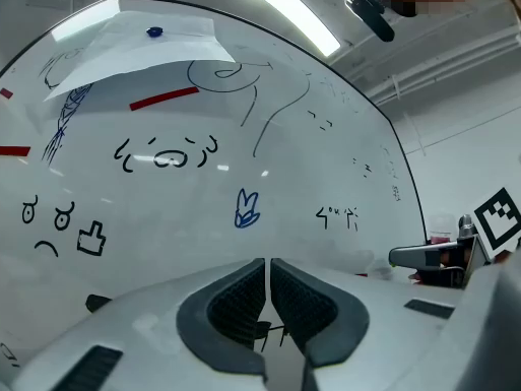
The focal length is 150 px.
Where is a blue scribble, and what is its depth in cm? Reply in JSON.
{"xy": [247, 210], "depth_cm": 14.1}
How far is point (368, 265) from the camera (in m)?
0.19
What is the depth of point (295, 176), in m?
0.18
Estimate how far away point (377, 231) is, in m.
0.23
